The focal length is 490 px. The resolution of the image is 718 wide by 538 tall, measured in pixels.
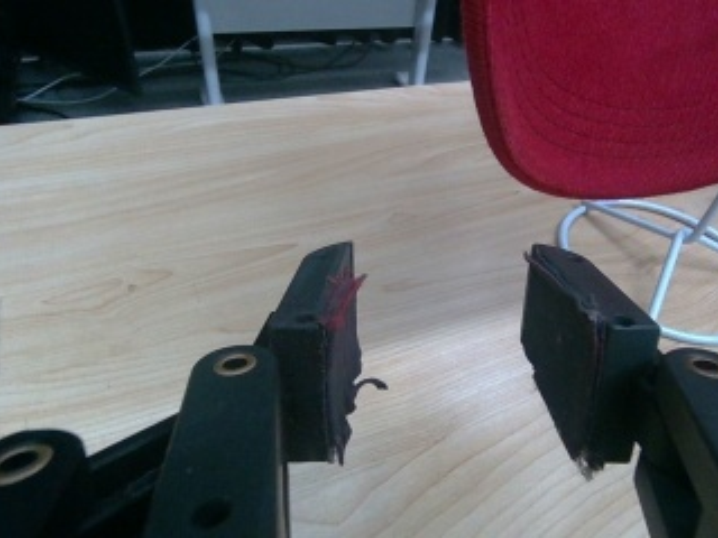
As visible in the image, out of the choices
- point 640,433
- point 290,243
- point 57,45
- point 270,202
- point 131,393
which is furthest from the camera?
point 57,45

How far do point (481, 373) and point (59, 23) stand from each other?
1.722m

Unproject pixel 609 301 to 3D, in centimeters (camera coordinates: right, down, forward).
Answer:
(4.2, 0.5, 7.8)

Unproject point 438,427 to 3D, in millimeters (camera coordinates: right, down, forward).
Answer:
(36, 72, 218)

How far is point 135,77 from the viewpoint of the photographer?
4.704 ft

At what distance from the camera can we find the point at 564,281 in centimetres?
8.6

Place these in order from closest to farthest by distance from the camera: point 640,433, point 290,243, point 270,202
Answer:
1. point 640,433
2. point 290,243
3. point 270,202

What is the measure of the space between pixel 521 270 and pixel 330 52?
205.5 cm

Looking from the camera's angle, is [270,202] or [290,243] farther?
[270,202]

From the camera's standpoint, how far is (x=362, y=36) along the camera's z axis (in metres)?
2.195

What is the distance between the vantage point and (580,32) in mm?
128

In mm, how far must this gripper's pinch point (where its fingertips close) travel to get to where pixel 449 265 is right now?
189

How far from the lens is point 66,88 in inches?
67.34

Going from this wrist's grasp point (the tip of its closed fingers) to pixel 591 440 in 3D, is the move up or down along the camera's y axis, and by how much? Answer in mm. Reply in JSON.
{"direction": "down", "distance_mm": 20}

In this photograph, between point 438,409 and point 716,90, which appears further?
point 438,409

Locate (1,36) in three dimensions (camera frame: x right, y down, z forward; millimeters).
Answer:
(-1078, -703, 1558)

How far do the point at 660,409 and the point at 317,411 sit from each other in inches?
2.00

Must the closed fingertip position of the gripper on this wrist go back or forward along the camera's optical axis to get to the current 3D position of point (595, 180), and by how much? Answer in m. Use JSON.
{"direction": "forward", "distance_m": 0.031}

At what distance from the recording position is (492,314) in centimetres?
27.0

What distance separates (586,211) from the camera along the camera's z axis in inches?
13.74

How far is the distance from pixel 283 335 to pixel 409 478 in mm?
151

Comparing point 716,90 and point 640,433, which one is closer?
point 640,433

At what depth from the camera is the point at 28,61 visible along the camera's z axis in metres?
1.797

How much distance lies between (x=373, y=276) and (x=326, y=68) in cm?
190.2

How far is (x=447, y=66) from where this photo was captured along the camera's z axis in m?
2.124

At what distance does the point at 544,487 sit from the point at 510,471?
0.015 m

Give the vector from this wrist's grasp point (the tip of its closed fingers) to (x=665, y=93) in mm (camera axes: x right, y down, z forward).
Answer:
(79, -64, 34)
